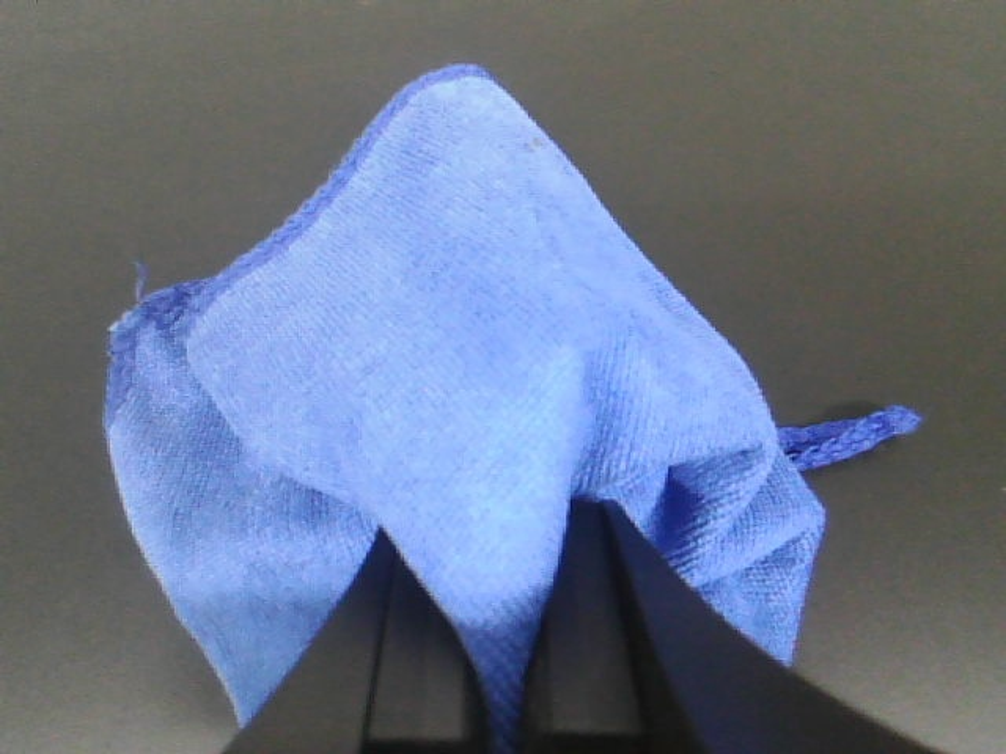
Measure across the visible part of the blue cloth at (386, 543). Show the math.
Physical size ≈ 10.6 cm
Edge pixels: (222, 676), (687, 302)
Apparent size = √((687 - 222)² + (676 - 302)²) = 597 px
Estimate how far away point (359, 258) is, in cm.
12.8
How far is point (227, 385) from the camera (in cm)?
13.2
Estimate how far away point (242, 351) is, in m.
0.13
